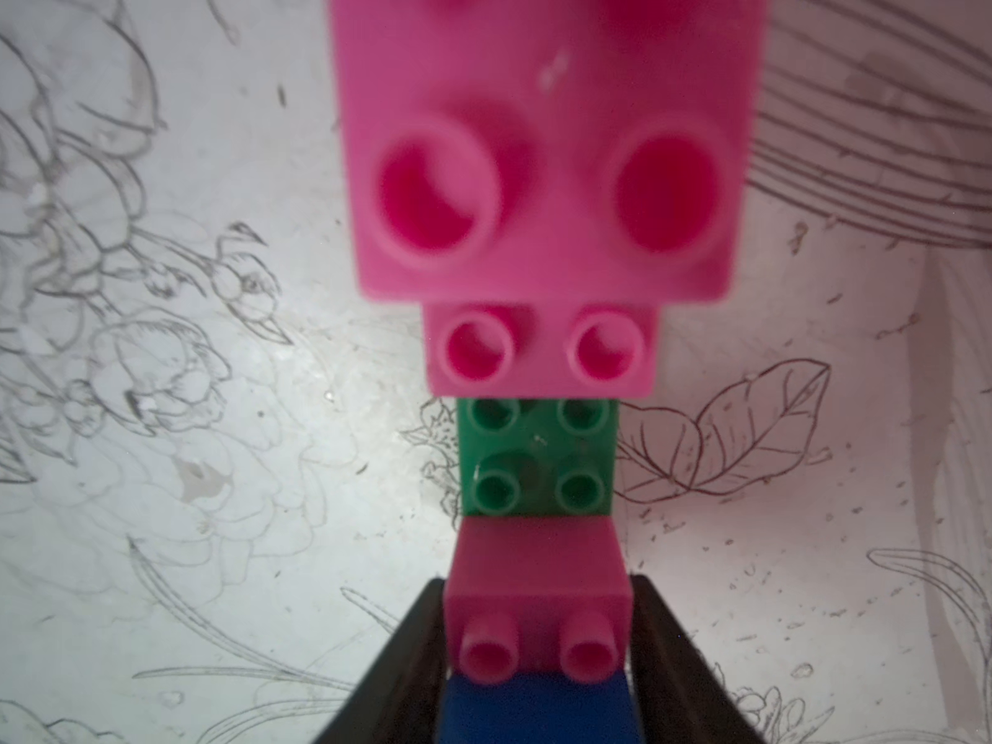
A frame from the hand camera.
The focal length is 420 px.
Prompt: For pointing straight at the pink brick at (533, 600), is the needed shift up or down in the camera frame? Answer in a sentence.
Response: In the camera picture, the jaws need to travel toward the pink brick at (533, 600) by going up.

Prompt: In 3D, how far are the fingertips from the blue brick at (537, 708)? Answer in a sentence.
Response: The distance separating the blue brick at (537, 708) from the fingertips is 2.9cm.

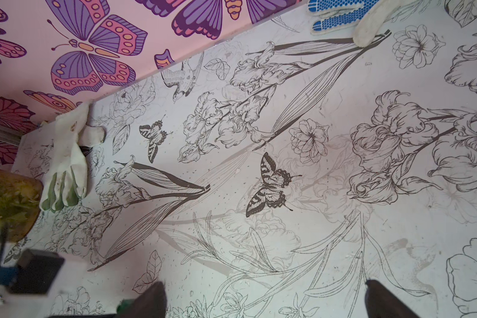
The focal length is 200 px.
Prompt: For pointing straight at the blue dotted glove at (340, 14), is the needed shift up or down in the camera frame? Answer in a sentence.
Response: In the camera picture, the jaws need to travel toward the blue dotted glove at (340, 14) by going up.

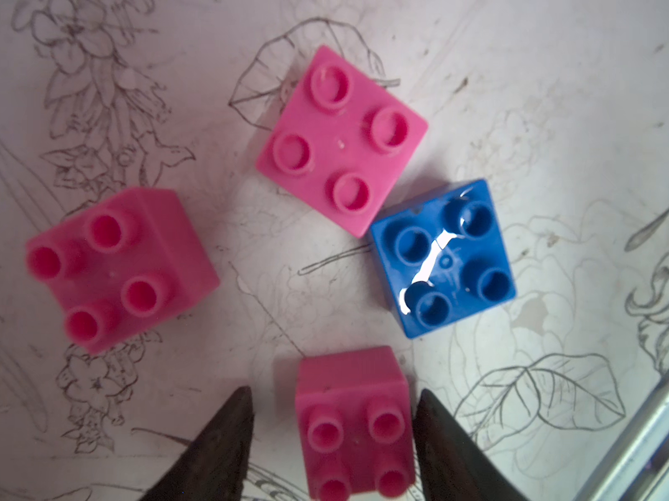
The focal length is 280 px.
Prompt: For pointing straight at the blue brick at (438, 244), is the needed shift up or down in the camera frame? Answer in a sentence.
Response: In the camera picture, the jaws need to travel toward the blue brick at (438, 244) by going up.

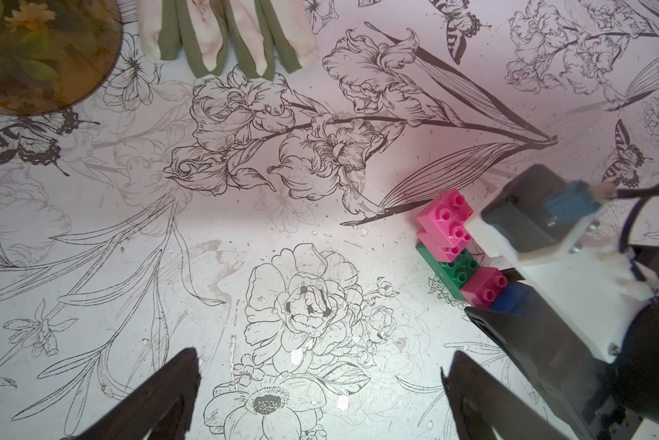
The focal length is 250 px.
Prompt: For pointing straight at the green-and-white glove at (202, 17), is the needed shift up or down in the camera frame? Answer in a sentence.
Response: In the camera picture, the jaws need to travel toward the green-and-white glove at (202, 17) by going up.

